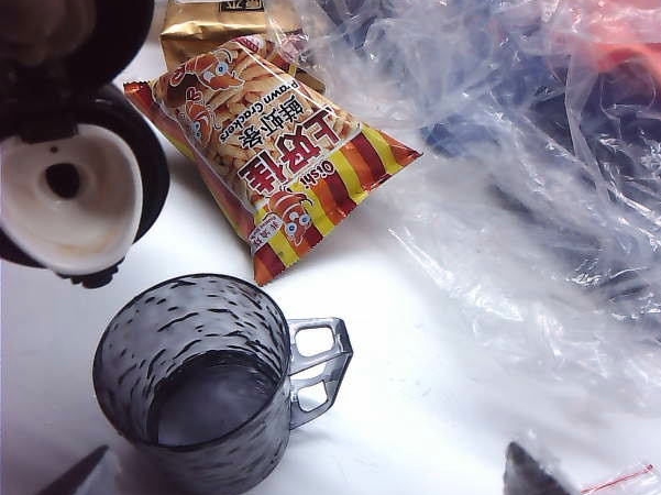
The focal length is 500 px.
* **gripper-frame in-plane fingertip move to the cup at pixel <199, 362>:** Left by 3 inches / down by 4 inches.
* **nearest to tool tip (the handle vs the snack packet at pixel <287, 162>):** The handle.
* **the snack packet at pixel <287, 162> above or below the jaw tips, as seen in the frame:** Above.
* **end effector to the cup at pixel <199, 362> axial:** 5 inches.
